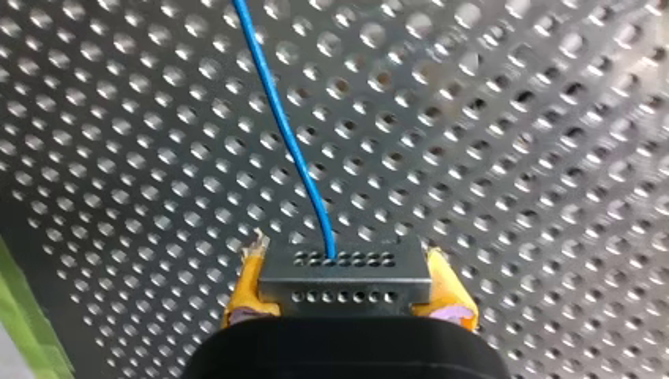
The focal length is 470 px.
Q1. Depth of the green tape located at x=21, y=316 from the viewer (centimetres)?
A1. 35 cm

